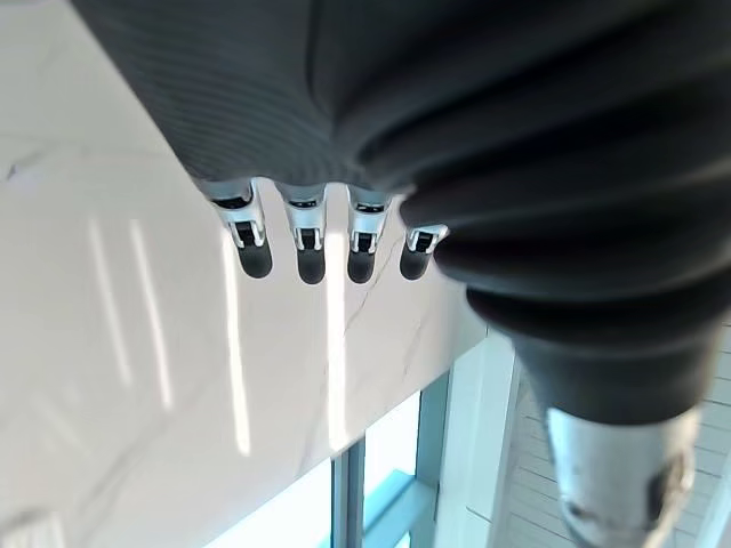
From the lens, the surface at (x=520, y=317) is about 68 millimetres away.
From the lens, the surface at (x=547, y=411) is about 79 millimetres away.
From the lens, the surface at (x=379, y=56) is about 49 millimetres away.
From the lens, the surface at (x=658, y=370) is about 61 millimetres away.
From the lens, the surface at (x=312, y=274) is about 244 millimetres away.
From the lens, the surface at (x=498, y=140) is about 50 millimetres away.
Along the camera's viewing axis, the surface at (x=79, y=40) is 182 millimetres out.
